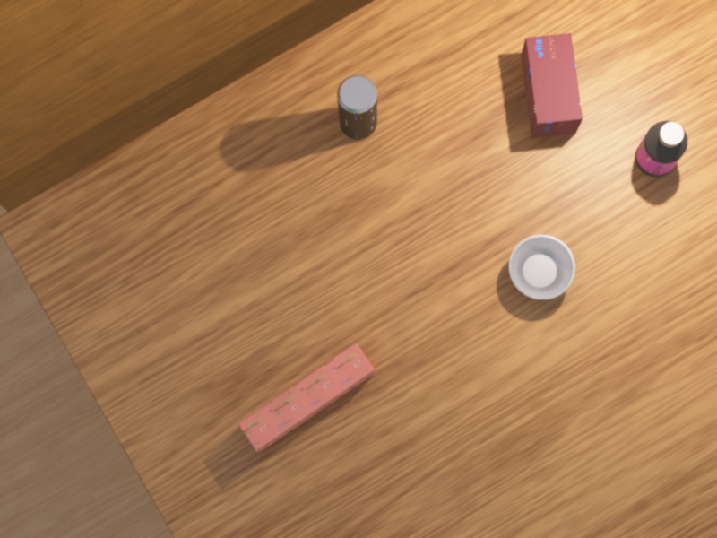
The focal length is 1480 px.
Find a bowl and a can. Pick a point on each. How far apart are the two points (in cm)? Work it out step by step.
Bowl: at (541, 266), depth ≈ 201.9 cm
Can: at (358, 107), depth ≈ 193.0 cm
Offset in the image plane ≈ 32.7 cm
Depth offset = 201.9 − 193.0 = 8.9 cm
Total distance = √(offset in the image plane² + depth offset²) = √(32.7² + 8.9²) = 33.9 cm
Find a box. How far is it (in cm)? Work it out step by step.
Position in the image: (551, 85)
Edge pixels: (545, 36), (557, 134)
Size in pixels = √((557 − 545)² + (134 − 36)²) = 99 px
Real size ≈ 13.6 cm
Distance from the camera = focal length × real size ÷ size in pixels = 1480 × 13.6 ÷ 99 = 203.3 cm
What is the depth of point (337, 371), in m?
1.96
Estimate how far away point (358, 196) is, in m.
2.04
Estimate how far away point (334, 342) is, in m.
2.01
